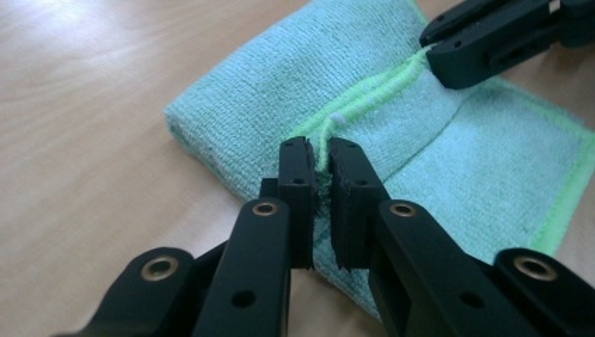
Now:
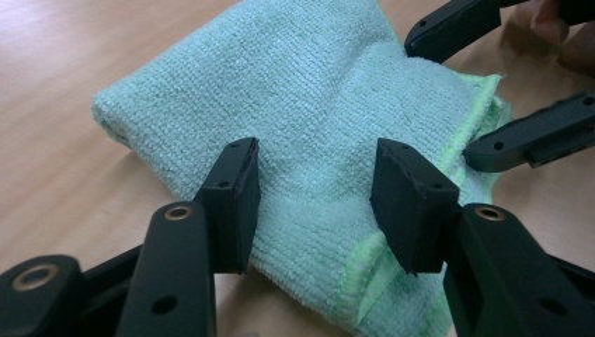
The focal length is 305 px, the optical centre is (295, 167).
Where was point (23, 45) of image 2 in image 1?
[149, 77]
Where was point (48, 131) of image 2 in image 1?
[178, 163]
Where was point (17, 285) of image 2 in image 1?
on the gripper
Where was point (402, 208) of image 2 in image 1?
on the gripper
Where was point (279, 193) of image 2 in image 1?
hidden
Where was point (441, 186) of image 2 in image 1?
on the gripper
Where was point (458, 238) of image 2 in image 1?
on the gripper
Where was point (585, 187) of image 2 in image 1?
out of view
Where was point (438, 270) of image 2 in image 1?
on the gripper
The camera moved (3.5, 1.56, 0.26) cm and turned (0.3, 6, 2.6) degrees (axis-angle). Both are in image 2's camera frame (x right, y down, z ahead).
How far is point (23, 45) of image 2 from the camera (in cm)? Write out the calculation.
Same point in image 1: (149, 77)
Lens distortion: small
With the camera's turn undone = (149, 77) rotated by (-0.3, -6, -2.6) degrees = (104, 81)
Parallax in x = 104 - 23 = 81 px
Pixels from centre = 104 - 295 = -191 px
Depth = (focal length * move right - pixels from centre * move ahead) / parallax = (305 * 3.5 - (-191) * 0.26) / 81 = (1067.5 - (-49.66)) / 81 = 1117.16 / 81 = 13.8 cm
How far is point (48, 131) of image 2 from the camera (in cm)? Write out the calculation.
Same point in image 1: (178, 163)
Lens distortion: small
With the camera's turn undone = (178, 163) rotated by (-0.3, -6, -2.6) degrees = (140, 171)
Parallax in x = 140 - 48 = 92 px
Pixels from centre = 140 - 295 = -155 px
Depth = (focal length * move right - pixels from centre * move ahead) / parallax = (305 * 3.5 - (-155) * 0.26) / 92 = (1067.5 - (-40.3)) / 92 = 1107.8 / 92 = 12.0 cm
